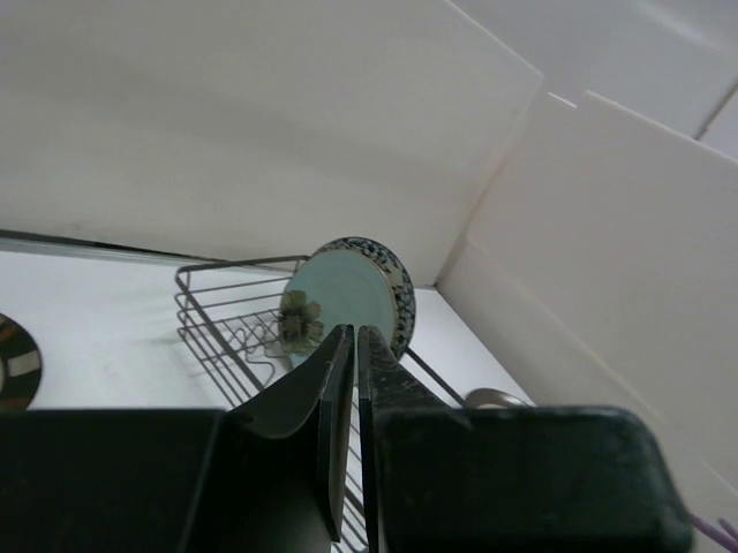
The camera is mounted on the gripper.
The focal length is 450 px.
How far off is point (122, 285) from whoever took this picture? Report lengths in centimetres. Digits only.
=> 64.9
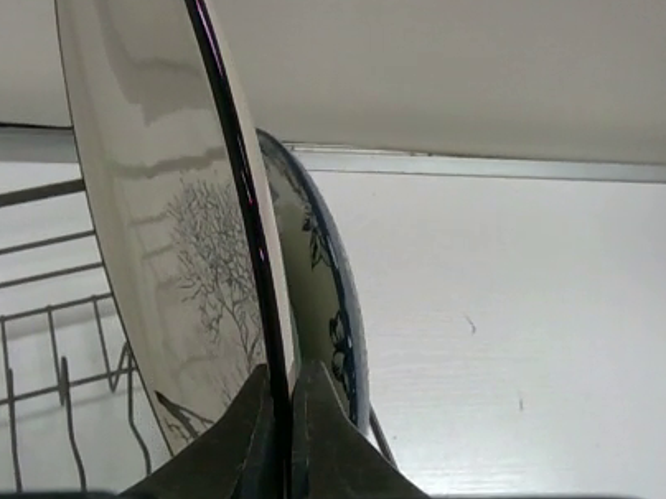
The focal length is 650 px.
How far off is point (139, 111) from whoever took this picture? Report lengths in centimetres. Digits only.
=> 19.2
